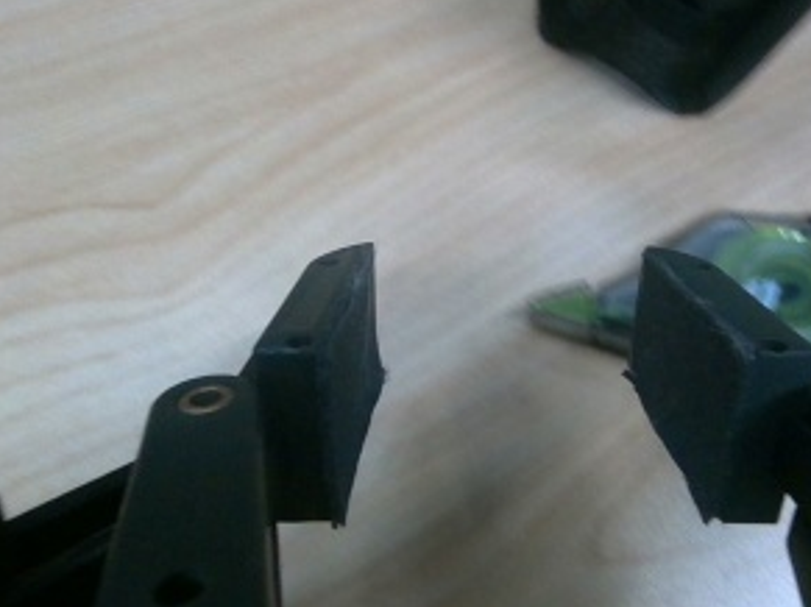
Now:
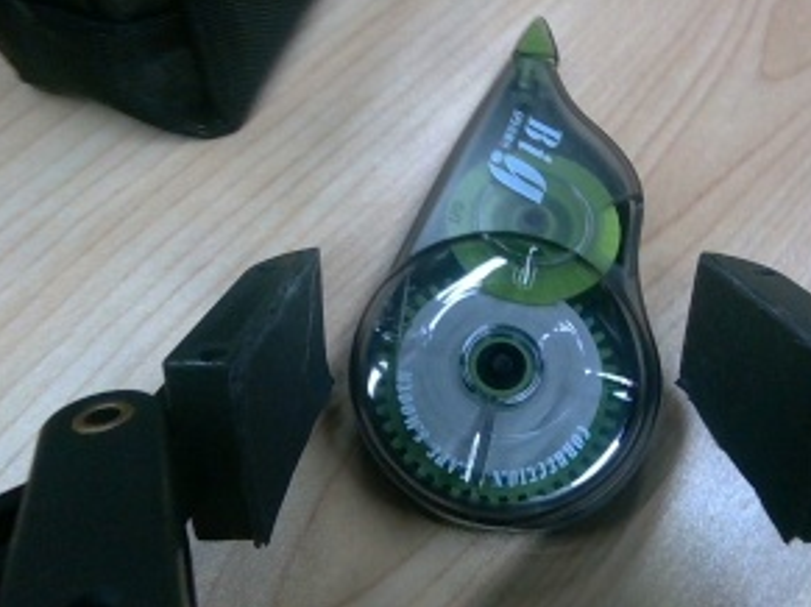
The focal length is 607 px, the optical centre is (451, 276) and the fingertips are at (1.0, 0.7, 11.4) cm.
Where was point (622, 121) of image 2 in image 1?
out of view
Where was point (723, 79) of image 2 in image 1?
out of view
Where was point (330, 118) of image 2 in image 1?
[781, 122]
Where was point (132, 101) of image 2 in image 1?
[640, 68]
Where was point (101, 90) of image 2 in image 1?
[618, 54]
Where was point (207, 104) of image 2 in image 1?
[699, 84]
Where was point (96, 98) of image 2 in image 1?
[602, 59]
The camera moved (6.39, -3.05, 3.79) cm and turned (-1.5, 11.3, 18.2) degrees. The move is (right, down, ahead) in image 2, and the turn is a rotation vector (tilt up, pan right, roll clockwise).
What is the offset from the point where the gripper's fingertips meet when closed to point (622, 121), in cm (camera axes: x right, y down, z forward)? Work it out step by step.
Same point in image 1: out of view, so can't triangulate
Depth: about 13.4 cm
Right of the camera = (x - centre x) * depth / focal length = (622 - 451) * 13.4 / 607 = 3.8 cm
Down from the camera = (y - centre y) * depth / focal length = (121 - 276) * 13.4 / 607 = -3.4 cm
From the fingertips = (right, down, depth) - fingertips = (3.8, -3.4, 13.4) - (1.0, 0.7, 11.4) = (2.8, -4.1, 2.0) cm
Is that point where the fingertips would close? no
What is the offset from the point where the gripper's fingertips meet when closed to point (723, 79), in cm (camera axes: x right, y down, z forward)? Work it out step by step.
Same point in image 1: out of view, so can't triangulate
Depth: about 13.9 cm
Right of the camera = (x - centre x) * depth / focal length = (723 - 451) * 13.9 / 607 = 6.2 cm
Down from the camera = (y - centre y) * depth / focal length = (79 - 276) * 13.9 / 607 = -4.5 cm
From the fingertips = (right, down, depth) - fingertips = (6.2, -4.5, 13.9) - (1.0, 0.7, 11.4) = (5.2, -5.2, 2.5) cm
Is that point where the fingertips would close? no
